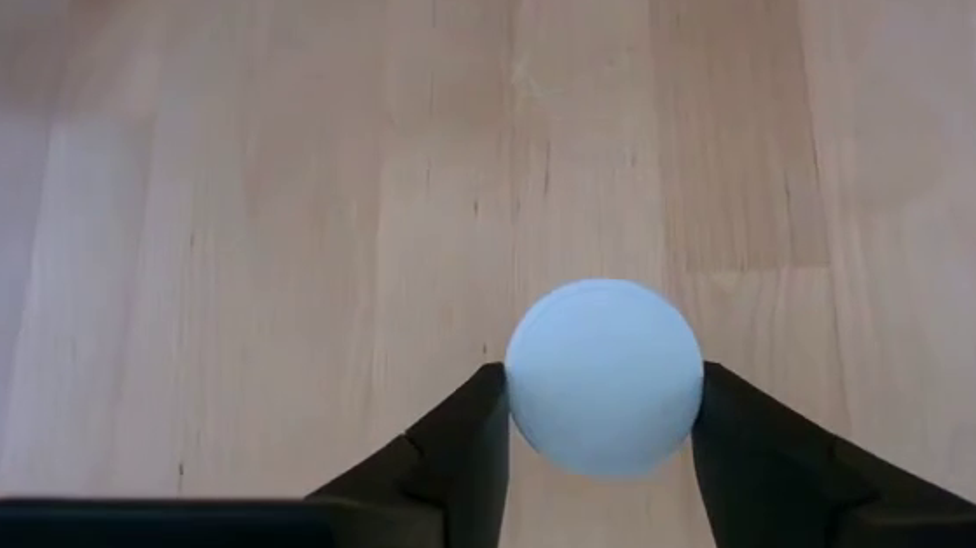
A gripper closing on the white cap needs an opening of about three centimetres.
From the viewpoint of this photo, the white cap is ten centimetres away.
